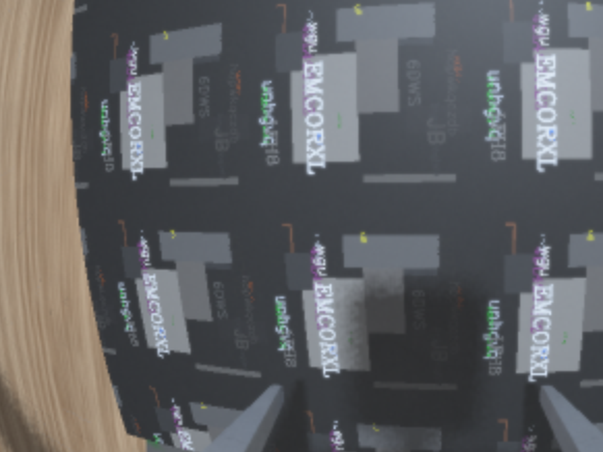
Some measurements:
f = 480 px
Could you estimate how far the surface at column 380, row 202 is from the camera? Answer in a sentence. The distance between the camera and the surface at column 380, row 202 comes out to 12.7 centimetres.
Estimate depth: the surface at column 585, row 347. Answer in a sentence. The camera is separated from the surface at column 585, row 347 by 11.5 centimetres.
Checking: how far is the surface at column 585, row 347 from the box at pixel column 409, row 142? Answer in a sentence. distance from the surface at column 585, row 347 to the box at pixel column 409, row 142 is roughly 7.7 centimetres
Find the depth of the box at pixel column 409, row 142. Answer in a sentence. The distance from the camera to the box at pixel column 409, row 142 is 12.1 centimetres.
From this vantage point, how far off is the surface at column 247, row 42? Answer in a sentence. Looking through the camera, the surface at column 247, row 42 is about 13.1 centimetres away.
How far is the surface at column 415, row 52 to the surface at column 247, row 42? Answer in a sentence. The distance from the surface at column 415, row 52 to the surface at column 247, row 42 is 4.8 centimetres.
